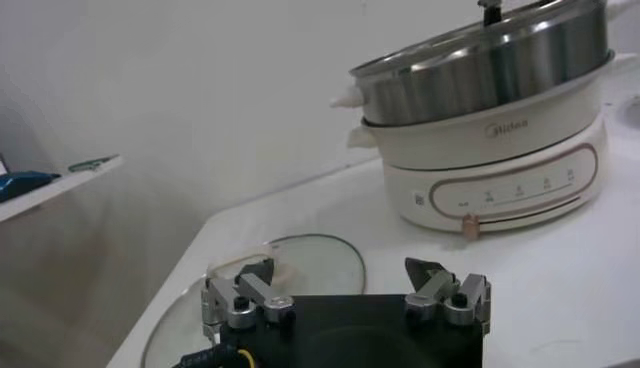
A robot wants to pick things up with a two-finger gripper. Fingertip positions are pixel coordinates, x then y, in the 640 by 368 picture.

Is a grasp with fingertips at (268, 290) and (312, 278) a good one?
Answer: Yes

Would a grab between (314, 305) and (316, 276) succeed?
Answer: No

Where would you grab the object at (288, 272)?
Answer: [[276, 287], [304, 279]]

